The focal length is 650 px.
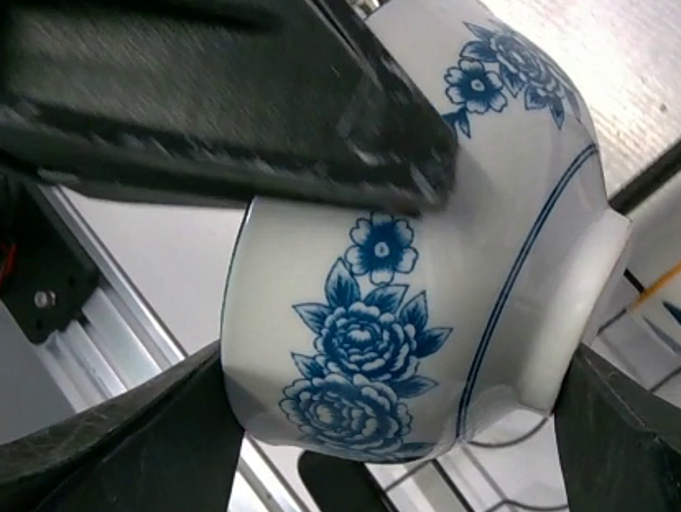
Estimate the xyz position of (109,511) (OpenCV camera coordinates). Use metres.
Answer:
(-0.030, 0.034, 0.089)

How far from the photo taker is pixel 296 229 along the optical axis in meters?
0.11

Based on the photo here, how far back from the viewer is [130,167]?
107mm

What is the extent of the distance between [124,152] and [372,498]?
25.6cm

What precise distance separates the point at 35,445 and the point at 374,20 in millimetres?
87

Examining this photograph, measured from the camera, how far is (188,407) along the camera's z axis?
0.12 metres

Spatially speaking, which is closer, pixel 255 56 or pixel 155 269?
pixel 255 56

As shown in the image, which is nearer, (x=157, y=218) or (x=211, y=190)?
(x=211, y=190)

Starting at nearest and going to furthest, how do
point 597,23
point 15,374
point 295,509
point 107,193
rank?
point 107,193
point 597,23
point 295,509
point 15,374

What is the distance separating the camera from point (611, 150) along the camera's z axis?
29.4 cm

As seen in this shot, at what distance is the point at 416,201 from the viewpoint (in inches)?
3.95

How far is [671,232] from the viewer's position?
0.27 metres

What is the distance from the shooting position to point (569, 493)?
124 millimetres

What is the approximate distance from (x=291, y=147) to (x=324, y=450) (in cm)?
6.4

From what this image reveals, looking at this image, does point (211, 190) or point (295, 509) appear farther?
point (295, 509)

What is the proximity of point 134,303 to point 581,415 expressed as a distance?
359 millimetres

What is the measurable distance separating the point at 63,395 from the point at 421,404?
1.307 ft

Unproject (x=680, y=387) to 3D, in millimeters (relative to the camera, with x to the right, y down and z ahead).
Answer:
(146, 57, 261)

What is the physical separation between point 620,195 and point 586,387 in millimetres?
136

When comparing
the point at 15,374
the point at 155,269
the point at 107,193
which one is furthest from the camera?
the point at 15,374

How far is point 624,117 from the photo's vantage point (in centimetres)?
29.2

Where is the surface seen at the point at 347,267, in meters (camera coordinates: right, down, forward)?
(0.001, 0.002, 0.109)

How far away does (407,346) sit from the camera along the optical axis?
110 mm
